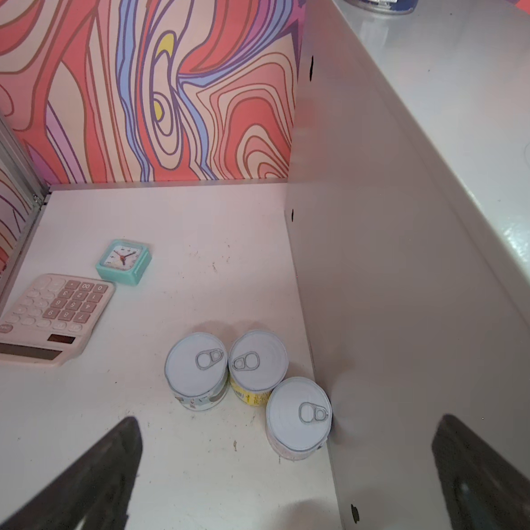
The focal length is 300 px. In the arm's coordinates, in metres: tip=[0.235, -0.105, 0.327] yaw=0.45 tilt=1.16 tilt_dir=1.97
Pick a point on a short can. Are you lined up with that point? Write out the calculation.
Short can: at (195, 367)
Where the gripper would land if lowered vertically: (251, 506)
Error right in the picture ≈ -0.077 m
Error up in the picture ≈ 0.123 m
Picture right, in the arm's axes = (cos(yaw), sin(yaw)) = (cos(0.45), sin(0.45)) = (0.900, 0.435)
Picture up, in the arm's axes = (-sin(yaw), cos(yaw)) = (-0.435, 0.900)
Move = error right * picture right + error up * picture up = -0.077 * (0.900, 0.435) + 0.123 * (-0.435, 0.900) = (-0.123, 0.077) m
New position = tip + move = (0.235, -0.105) + (-0.123, 0.077) = (0.112, -0.028) m
Length of the move = sqrt((-0.123)^2 + 0.077^2) = 0.145 m
Lined up (within 0.02 m)? 0.145 >= 0.02, so no
